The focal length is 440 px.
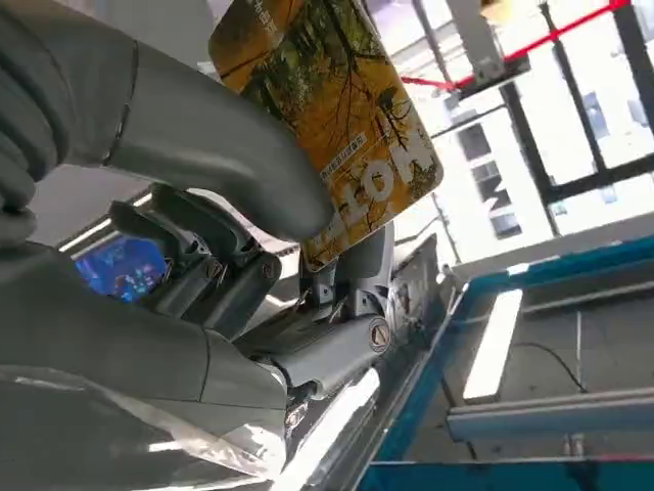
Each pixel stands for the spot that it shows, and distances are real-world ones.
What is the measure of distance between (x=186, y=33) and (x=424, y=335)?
2.784 metres

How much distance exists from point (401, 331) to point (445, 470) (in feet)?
3.410

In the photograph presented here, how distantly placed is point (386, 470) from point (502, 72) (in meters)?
2.554

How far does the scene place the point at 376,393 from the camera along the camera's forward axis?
269.7 centimetres

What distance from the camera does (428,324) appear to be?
133.56 inches

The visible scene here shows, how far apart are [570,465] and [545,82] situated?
384.5cm

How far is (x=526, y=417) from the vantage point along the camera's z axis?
2.033 meters

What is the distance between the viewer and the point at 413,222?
516.7 centimetres

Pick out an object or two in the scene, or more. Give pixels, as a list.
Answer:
- card (342, 114)

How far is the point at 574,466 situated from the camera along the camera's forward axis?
1.686 metres

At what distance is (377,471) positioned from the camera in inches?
86.26

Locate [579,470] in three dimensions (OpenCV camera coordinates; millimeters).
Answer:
(988, 877, 1679)

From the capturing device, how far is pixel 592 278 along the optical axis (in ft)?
11.296

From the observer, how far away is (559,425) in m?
1.950

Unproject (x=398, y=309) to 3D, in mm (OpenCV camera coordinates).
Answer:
(466, 417, 2874)
